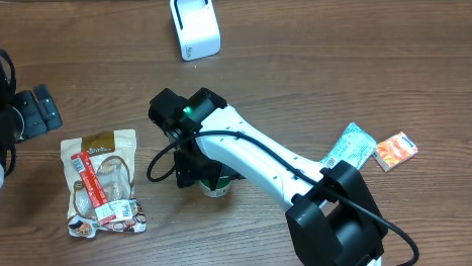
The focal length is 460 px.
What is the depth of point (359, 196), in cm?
50.2
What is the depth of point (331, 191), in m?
0.53
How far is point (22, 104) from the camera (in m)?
0.67
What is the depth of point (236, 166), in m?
0.59
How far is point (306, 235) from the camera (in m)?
0.48
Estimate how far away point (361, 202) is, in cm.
50.5
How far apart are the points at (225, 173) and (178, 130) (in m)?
0.18
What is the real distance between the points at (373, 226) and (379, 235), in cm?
1.5
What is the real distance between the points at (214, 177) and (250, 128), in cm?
21.7
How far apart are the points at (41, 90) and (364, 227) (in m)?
0.49
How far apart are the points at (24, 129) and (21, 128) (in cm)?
2.7
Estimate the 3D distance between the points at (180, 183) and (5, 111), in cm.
33.1
